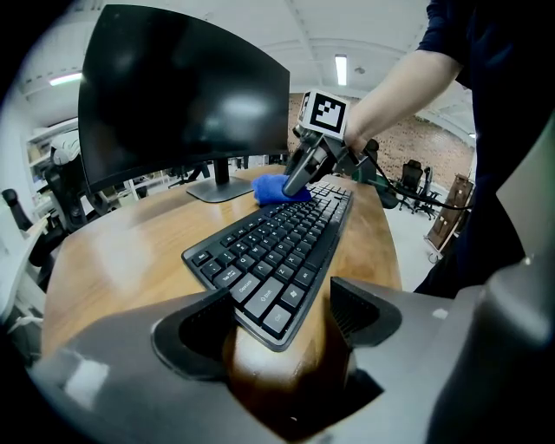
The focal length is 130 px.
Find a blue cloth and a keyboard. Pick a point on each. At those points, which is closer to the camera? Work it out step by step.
Blue cloth: pixel (269, 186), depth ≈ 24.9 cm
Keyboard: pixel (272, 257), depth ≈ 13.1 cm
Compare the depths: 13.1 < 24.9
Closer: keyboard
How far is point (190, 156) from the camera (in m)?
0.23
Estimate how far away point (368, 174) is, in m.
1.42
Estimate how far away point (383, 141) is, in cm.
273.2
